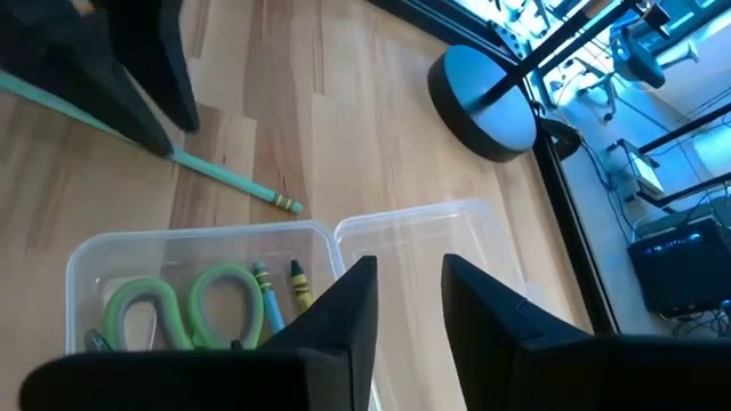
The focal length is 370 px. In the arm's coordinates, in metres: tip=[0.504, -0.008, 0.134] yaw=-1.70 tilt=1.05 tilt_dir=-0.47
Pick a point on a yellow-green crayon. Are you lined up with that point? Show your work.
Yellow-green crayon: pixel (300, 287)
Where the gripper would land if lowered straight down: (272, 357)
Gap right in the image ≈ 0.010 m
Gap up in the image ≈ 0.041 m
Image right, in the arm's axes = (cos(yaw), sin(yaw)) = (cos(-1.70), sin(-1.70)) = (-0.129, -0.992)
Image up, in the arm's axes = (-sin(yaw), cos(yaw)) = (0.992, -0.129)
Move = gap right × image right + gap up × image up = 0.010 × (-0.129, -0.992) + 0.041 × (0.992, -0.129) = (0.039, -0.015) m
Target = tip + move = (0.504, -0.008) + (0.039, -0.015) = (0.543, -0.023) m
Length of the move = √(0.039² + (-0.015)²) = 0.042 m
Lined up (within 0.02 m)? 0.042 ≥ 0.02, so no
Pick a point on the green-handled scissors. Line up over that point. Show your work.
Green-handled scissors: pixel (151, 290)
Where the gripper would land if lowered straight down: (272, 357)
Gap right in the image ≈ -0.068 m
Gap up in the image ≈ 0.021 m
Image right, in the arm's axes = (cos(yaw), sin(yaw)) = (cos(-1.70), sin(-1.70)) = (-0.129, -0.992)
Image up, in the arm's axes = (-sin(yaw), cos(yaw)) = (0.992, -0.129)
Move = gap right × image right + gap up × image up = -0.068 × (-0.129, -0.992) + 0.021 × (0.992, -0.129) = (0.030, 0.065) m
Target = tip + move = (0.504, -0.008) + (0.030, 0.065) = (0.534, 0.057) m
Length of the move = √(0.030² + 0.065²) = 0.072 m
Already lined up (within 0.02 m)? 0.072 ≥ 0.02, so no
